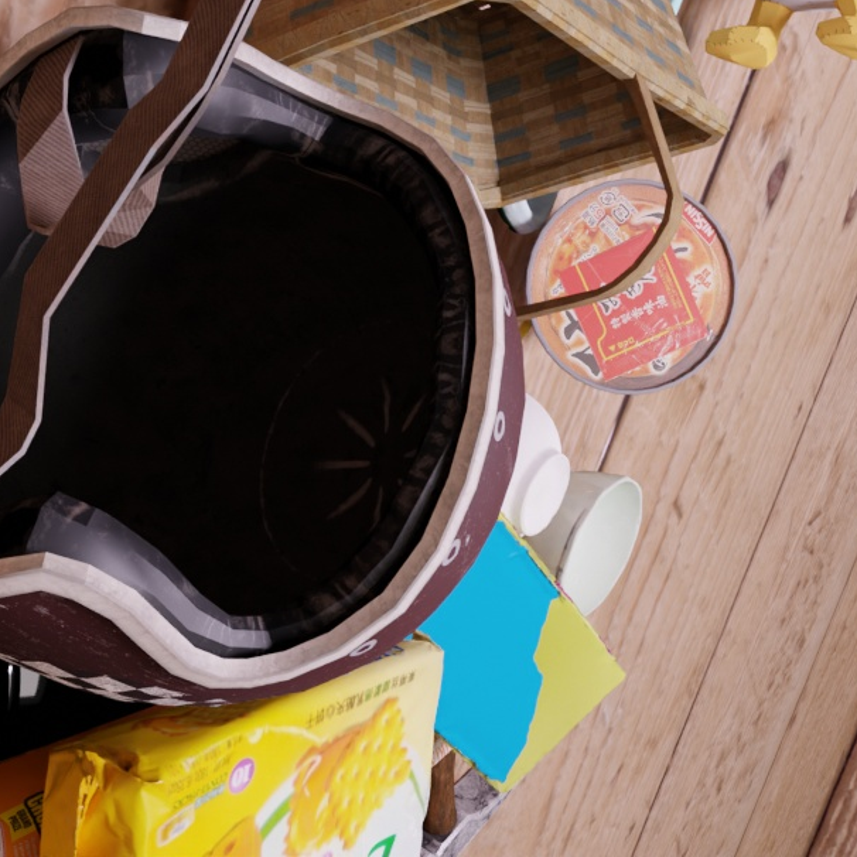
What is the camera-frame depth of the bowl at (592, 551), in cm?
98.6
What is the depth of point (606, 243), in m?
0.741
